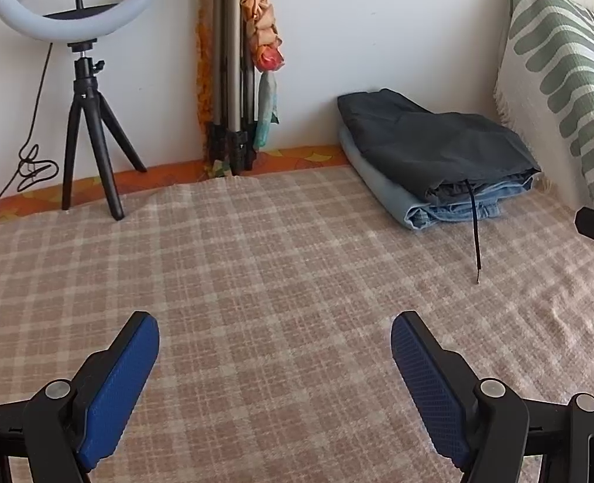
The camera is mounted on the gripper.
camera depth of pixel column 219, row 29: 15.5 inches.
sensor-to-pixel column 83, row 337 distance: 10.8 inches.
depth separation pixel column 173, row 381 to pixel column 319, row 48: 9.6 inches.
